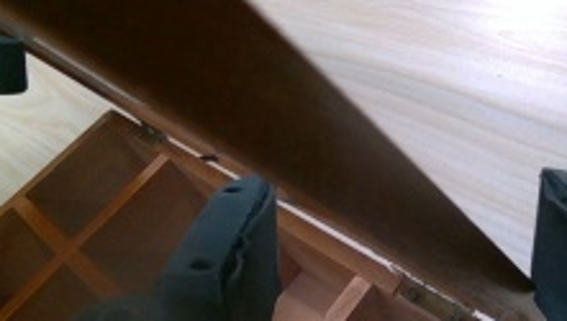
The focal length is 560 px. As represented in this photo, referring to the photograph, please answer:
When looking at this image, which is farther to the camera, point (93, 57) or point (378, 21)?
point (378, 21)

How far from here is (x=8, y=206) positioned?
289mm

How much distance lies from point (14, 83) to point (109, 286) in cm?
9.2

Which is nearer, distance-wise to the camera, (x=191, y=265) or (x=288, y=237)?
(x=191, y=265)

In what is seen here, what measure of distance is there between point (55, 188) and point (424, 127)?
0.628ft

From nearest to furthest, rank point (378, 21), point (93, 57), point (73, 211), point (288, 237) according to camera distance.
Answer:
point (93, 57)
point (288, 237)
point (73, 211)
point (378, 21)

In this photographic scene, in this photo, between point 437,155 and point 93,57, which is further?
point 437,155

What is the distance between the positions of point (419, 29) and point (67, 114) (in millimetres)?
266

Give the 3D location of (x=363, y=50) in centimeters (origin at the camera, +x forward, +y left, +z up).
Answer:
(34.8, -5.0, 6.9)

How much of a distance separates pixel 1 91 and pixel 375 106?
7.03 inches

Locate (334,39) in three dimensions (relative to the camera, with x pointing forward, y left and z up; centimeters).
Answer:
(36.7, -3.5, 7.9)

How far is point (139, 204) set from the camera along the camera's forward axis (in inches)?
10.29

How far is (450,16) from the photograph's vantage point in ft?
1.103

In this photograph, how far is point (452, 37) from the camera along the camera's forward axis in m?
0.323

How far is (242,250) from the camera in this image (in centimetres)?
8.0

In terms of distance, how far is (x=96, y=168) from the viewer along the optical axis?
304mm

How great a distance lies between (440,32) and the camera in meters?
0.331

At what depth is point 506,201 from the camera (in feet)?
0.782

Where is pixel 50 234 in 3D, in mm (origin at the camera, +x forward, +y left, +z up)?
(268, 105, -34)

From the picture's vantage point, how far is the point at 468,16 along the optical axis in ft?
1.081

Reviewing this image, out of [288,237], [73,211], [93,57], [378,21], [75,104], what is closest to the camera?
[93,57]

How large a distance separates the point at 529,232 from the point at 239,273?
18.4cm

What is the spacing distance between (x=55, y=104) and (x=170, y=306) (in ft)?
1.376
